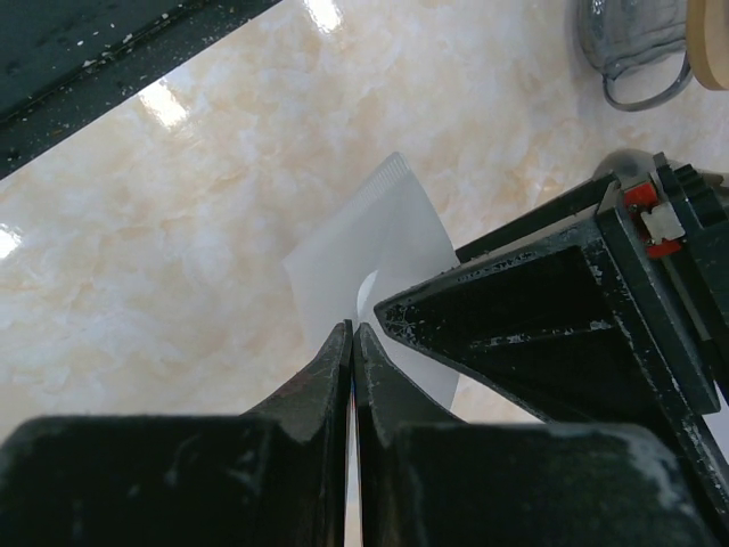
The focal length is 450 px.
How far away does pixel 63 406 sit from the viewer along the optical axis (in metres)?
0.267

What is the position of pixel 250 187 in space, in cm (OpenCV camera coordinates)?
(-7.2, -5.6, 28.1)

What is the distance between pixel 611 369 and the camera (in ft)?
0.384

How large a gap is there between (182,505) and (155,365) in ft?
0.941

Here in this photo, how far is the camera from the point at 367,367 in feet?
0.346

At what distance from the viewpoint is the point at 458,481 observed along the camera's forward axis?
0.031 metres

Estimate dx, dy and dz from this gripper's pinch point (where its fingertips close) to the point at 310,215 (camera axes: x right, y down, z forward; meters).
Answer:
(-0.033, -0.062, 0.157)

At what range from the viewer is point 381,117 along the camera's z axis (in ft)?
1.012

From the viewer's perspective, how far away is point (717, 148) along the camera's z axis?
526 mm

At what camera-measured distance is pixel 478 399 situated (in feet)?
1.493

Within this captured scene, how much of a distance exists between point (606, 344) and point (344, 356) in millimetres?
68

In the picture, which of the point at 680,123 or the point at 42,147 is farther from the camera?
the point at 680,123

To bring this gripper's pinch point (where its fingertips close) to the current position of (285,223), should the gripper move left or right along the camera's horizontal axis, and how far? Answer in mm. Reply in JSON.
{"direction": "left", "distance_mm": 49}

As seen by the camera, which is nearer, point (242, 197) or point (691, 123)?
point (242, 197)

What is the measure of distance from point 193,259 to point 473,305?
20.0 centimetres

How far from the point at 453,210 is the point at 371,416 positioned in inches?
12.00

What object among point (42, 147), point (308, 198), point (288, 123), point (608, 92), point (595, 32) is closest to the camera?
point (42, 147)

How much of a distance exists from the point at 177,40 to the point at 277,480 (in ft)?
0.880

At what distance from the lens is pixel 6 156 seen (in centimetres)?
22.0

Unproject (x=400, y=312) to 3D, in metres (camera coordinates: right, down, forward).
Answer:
(0.012, 0.012, 0.151)

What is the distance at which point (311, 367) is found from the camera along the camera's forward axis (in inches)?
4.19

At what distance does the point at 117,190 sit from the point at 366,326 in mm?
183

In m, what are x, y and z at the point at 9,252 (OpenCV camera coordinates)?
(-0.186, -0.013, 0.231)

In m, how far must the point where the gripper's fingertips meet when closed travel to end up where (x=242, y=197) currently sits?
0.166

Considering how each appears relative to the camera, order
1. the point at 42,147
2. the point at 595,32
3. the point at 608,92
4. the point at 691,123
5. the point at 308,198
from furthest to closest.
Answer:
the point at 691,123 → the point at 608,92 → the point at 595,32 → the point at 308,198 → the point at 42,147

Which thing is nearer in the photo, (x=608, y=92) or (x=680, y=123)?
(x=608, y=92)

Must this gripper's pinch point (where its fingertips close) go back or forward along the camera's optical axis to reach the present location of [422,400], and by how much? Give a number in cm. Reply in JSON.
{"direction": "back", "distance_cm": 6.2}
